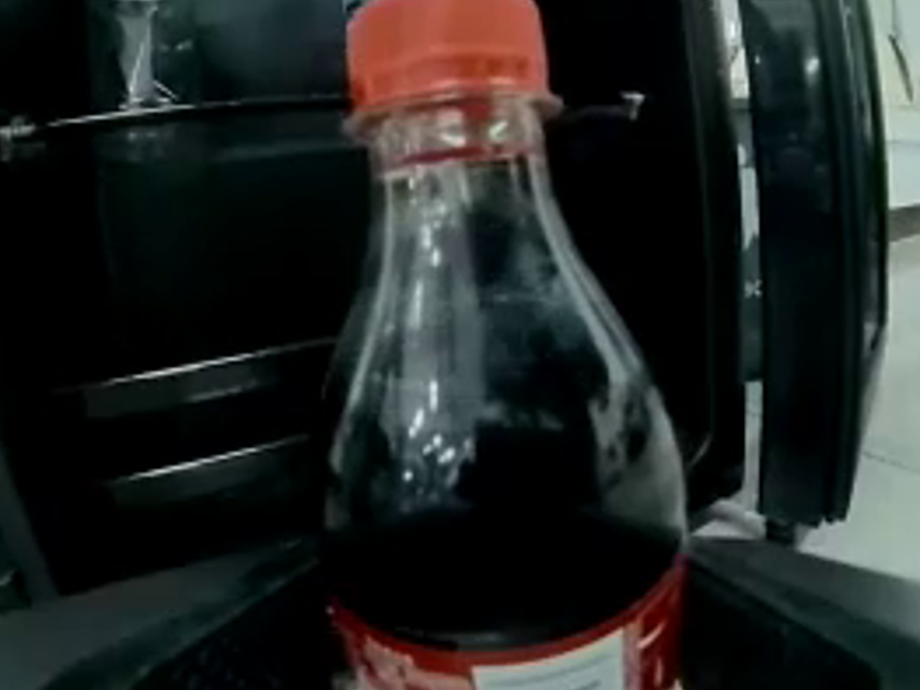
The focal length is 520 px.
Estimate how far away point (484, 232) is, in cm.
7.3
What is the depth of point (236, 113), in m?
0.196
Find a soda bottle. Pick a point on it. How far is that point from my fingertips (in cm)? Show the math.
Where the fingertips would meet: pixel (544, 523), depth ≈ 11.0 cm
Soda bottle: pixel (501, 537), depth ≈ 6.2 cm
Forward = object depth - fingertip depth = 6.2 - 11.0 = -4.8 cm
Right of the fingertips ≈ -0.9 cm
Down from the fingertips ≈ -2.1 cm
Total distance = sqrt(forward^2 + right^2 + down^2) = sqrt((-4.8)^2 + (-0.9)^2 + (-2.1)^2) = 5.3 cm
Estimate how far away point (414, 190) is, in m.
0.074
